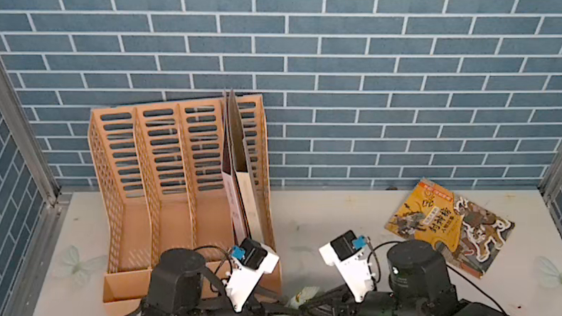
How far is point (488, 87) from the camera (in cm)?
106.4
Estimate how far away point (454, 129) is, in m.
1.137
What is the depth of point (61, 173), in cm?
123.7
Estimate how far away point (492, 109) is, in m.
1.104
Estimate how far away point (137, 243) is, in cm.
112.9
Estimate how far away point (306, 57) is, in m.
1.009
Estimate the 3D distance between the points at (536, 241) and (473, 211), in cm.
15.6
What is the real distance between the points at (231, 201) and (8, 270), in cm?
55.0
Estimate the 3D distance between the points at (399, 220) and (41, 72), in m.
0.799
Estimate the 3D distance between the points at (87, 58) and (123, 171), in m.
0.237
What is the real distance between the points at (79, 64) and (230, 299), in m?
0.611
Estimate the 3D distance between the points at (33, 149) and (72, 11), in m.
0.346
